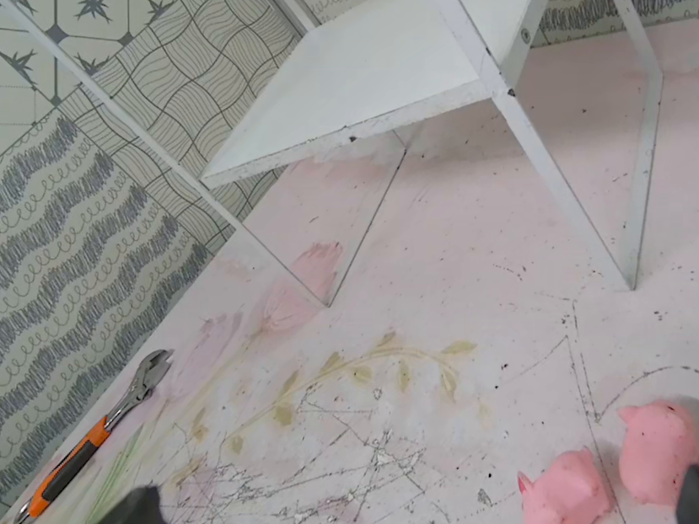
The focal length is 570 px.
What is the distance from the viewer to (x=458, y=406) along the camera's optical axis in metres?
0.372

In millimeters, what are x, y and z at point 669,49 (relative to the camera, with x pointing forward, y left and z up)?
(438, -275, 169)

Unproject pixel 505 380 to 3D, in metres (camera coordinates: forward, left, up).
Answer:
(0.358, -0.100, -0.068)

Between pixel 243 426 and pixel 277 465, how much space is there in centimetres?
7.0

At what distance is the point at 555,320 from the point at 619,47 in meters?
0.280

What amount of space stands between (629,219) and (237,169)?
28.0 centimetres

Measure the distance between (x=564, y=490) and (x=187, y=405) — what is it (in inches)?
16.66

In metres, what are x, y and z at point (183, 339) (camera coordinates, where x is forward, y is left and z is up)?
(0.701, 0.187, -0.079)

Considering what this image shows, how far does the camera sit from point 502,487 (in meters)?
0.319

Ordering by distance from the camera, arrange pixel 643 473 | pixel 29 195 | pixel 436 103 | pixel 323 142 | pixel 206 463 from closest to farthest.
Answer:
1. pixel 643 473
2. pixel 436 103
3. pixel 323 142
4. pixel 206 463
5. pixel 29 195

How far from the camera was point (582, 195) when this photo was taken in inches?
16.04

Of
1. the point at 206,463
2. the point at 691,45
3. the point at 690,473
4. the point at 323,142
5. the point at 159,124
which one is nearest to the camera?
the point at 690,473

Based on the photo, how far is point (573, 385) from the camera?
0.323 metres

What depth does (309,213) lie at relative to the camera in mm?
697

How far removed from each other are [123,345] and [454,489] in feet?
1.909

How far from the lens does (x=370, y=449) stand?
1.319ft

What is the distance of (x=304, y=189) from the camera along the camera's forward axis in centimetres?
75.0

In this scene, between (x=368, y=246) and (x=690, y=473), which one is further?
(x=368, y=246)

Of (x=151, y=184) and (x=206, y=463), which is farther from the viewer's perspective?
(x=151, y=184)

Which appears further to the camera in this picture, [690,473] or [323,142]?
[323,142]

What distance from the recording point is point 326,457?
0.425 metres

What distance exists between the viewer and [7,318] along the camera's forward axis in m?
0.728

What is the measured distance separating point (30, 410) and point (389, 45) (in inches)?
24.69
